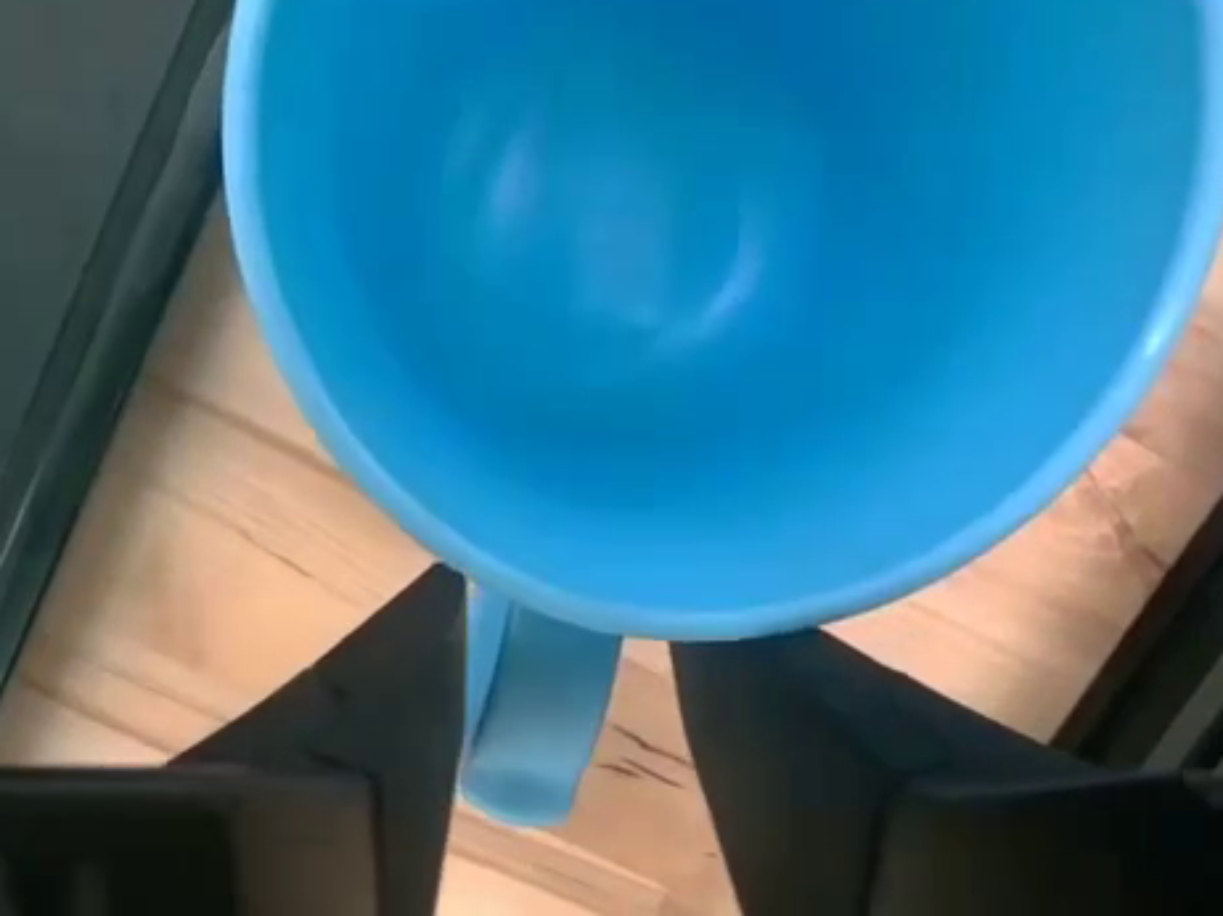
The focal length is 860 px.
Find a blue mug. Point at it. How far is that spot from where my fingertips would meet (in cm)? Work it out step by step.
Where the fingertips would meet: at (572, 592), depth: about 10.9 cm
Blue mug: at (729, 239), depth: about 12.8 cm
Ahead = object depth - fingertip depth = 12.8 - 10.9 = 1.9 cm
Right of the fingertips: about 2.5 cm
Down from the fingertips: about -4.9 cm
Distance = sqrt(ahead^2 + right^2 + down^2) = sqrt(1.9^2 + 2.5^2 + (-4.9)^2) = 5.8 cm
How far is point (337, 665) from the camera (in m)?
0.075
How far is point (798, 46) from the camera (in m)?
0.113
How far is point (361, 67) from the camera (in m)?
0.090
